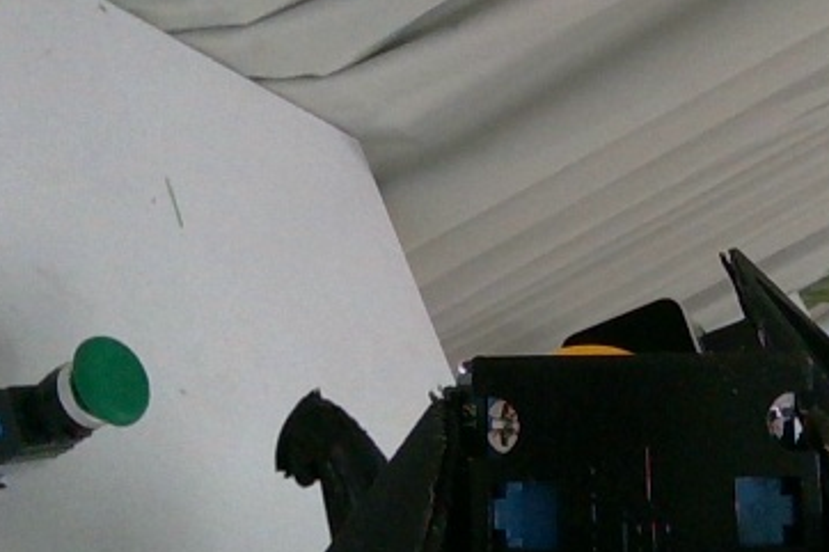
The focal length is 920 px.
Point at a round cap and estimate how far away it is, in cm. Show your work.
Location: (108, 376)
Edge pixels: (109, 337), (109, 422)
Span in pixels = 422 − 337 = 85 px
Physical span ≈ 3.4 cm
Distance = focal length × physical span ÷ span in pixels = 920 × 3.4 ÷ 85 = 36.8 cm
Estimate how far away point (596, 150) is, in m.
1.123
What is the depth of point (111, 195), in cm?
54.8
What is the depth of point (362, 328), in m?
0.807
